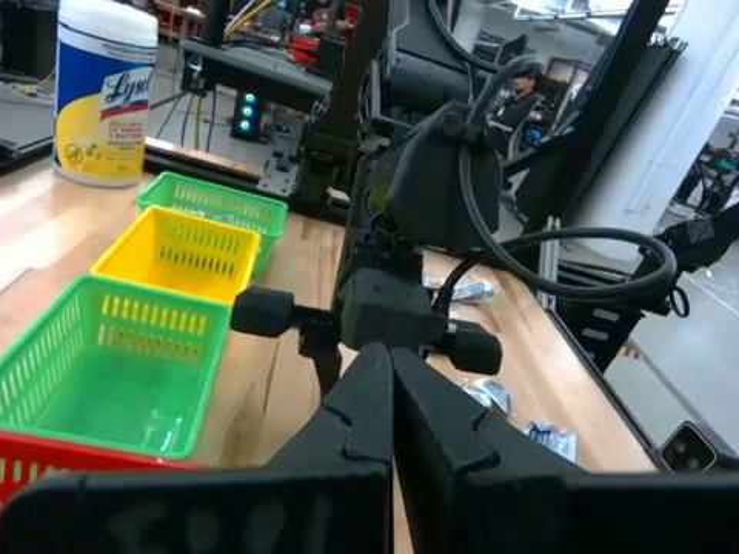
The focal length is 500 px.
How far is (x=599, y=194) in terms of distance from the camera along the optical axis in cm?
393.8

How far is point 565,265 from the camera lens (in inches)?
34.06

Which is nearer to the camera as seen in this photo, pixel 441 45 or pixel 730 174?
pixel 441 45

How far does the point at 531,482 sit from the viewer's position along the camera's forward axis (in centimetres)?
4.4

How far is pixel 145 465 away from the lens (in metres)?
0.233

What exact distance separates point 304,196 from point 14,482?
57.8 centimetres

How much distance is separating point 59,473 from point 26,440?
0.86 inches

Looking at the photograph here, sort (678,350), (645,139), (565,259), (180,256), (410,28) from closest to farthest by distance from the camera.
(410,28), (180,256), (565,259), (678,350), (645,139)

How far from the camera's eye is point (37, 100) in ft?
10.691

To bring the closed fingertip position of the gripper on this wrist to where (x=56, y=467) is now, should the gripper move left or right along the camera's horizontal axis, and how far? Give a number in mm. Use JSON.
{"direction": "left", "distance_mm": 155}

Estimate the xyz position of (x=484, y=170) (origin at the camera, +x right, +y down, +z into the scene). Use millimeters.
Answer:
(56, -53, 248)

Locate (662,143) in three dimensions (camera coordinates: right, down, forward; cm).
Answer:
(209.6, -95.3, 363.4)

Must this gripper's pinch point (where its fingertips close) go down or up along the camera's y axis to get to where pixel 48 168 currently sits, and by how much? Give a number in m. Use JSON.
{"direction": "up", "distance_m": 0.158}

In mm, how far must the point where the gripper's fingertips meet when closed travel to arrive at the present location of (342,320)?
169

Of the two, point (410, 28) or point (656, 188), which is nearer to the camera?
point (410, 28)

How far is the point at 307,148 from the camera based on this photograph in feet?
2.412

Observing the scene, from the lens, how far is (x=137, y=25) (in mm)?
563

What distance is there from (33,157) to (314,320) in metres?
0.525

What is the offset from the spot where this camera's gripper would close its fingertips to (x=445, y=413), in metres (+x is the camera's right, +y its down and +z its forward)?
(0.006, 0.000, -0.035)

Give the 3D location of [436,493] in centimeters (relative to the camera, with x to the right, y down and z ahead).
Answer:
(1.0, 3.1, 7.2)

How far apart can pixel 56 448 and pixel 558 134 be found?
0.740m

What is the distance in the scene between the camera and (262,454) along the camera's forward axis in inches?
13.58

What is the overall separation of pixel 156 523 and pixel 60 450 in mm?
237

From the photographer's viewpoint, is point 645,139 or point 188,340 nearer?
point 188,340

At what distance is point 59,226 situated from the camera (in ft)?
1.664

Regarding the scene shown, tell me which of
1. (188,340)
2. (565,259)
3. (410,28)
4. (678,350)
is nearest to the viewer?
(410,28)

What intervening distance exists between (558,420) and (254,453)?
0.306 m
